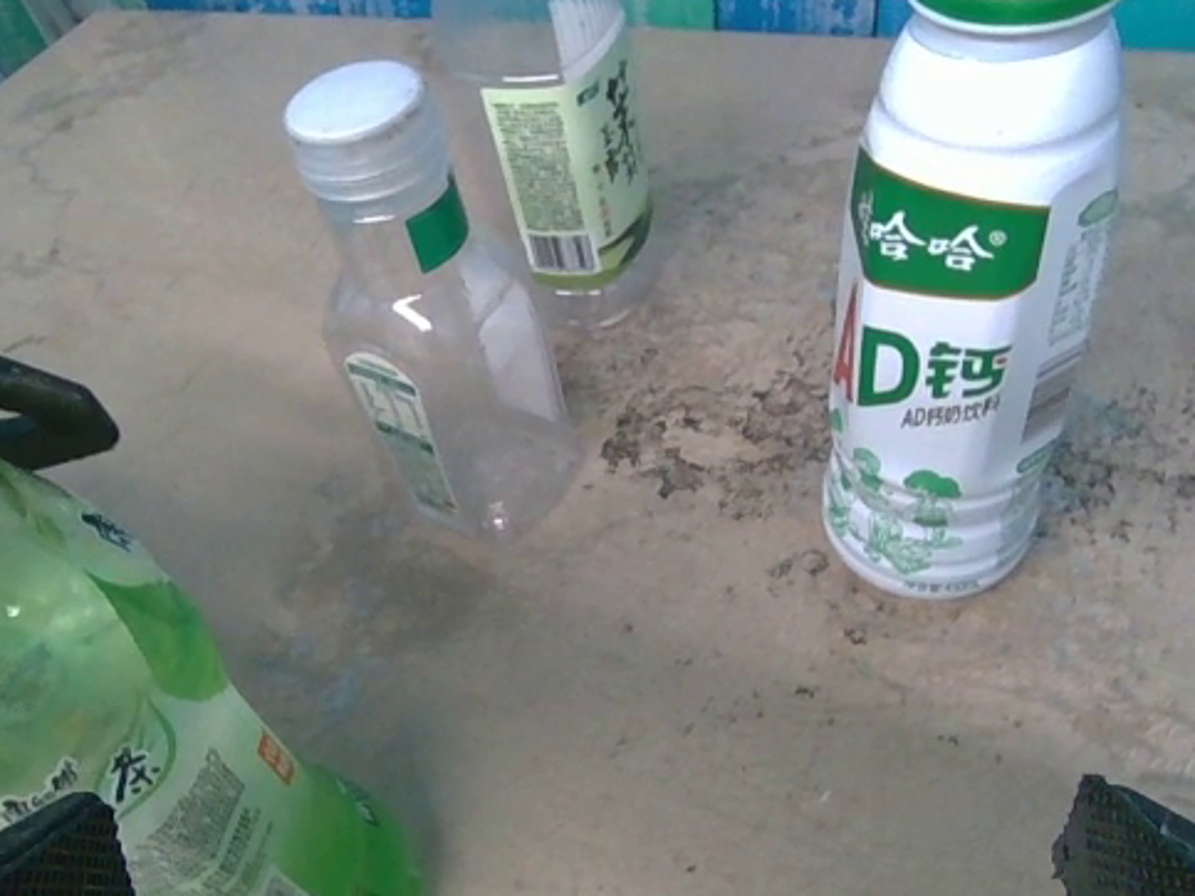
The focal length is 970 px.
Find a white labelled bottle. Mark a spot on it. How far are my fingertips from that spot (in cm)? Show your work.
Where the fingertips would meet: pixel (591, 842), depth: about 9.6 cm
White labelled bottle: pixel (530, 11), depth: about 31.3 cm
Forward = object depth - fingertip depth = 31.3 - 9.6 = 21.7 cm
Right of the fingertips: about -1.6 cm
Down from the fingertips: about -19.5 cm
Straight-line distance = sqrt(forward^2 + right^2 + down^2) = sqrt(21.7^2 + (-1.6)^2 + (-19.5)^2) = 29.2 cm
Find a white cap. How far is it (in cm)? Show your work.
Location: (364, 127)
Edge pixels: (295, 156), (436, 109)
Span in pixels = sqrt((436 - 295)^2 + (156 - 109)^2) = 149 px
Real span: about 3.9 cm
Depth = focal length * real span / span in pixels = 970 * 3.9 / 149 = 25.4 cm
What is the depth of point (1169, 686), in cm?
28.3
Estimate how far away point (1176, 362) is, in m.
0.356
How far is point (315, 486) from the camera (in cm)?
39.5
